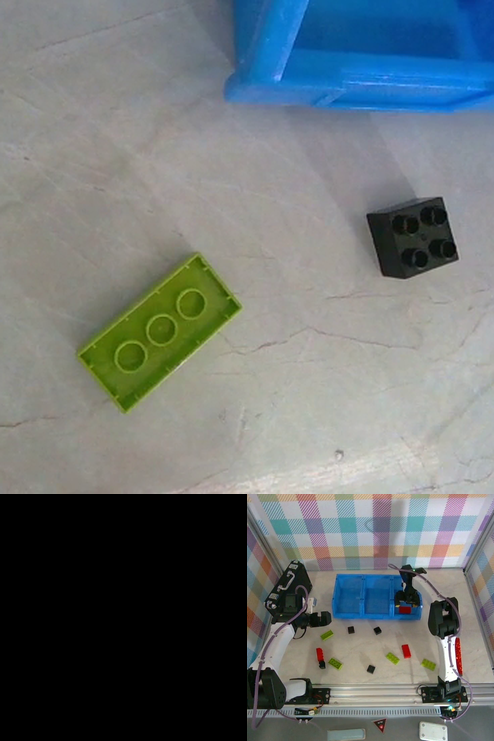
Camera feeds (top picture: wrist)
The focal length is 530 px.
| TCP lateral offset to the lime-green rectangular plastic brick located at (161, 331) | 0.029 m to the left. |
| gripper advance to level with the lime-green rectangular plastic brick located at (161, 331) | 0.099 m. |
